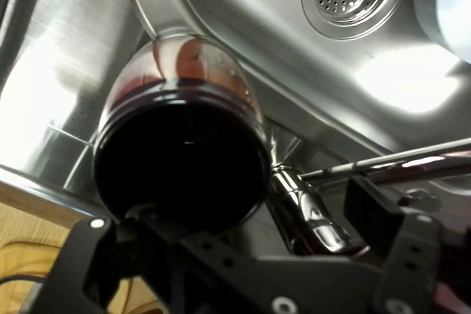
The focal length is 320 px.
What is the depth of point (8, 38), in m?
0.227
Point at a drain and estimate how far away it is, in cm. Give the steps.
Pixel: (343, 18)
Edge pixels: (307, 19), (387, 19)
Size in pixels = 387 - 307 = 80 px
Real size: about 9.1 cm
Depth = focal length * real size / size in pixels = 320 * 9.1 / 80 = 36.4 cm
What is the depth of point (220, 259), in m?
0.087
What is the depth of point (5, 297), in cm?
28.5
